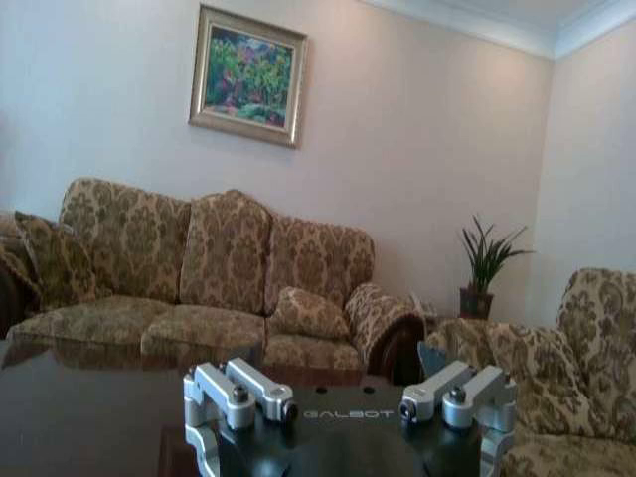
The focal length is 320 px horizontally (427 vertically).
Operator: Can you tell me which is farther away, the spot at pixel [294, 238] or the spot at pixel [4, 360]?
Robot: spot at pixel [294, 238]
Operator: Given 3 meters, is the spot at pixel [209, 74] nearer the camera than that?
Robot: Yes
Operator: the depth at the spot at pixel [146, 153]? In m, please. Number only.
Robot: 2.29
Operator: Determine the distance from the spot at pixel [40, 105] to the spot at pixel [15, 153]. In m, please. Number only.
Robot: 0.29
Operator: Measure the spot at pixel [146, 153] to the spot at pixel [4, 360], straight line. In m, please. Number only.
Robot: 1.58
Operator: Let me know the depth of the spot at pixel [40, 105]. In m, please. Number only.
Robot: 2.16
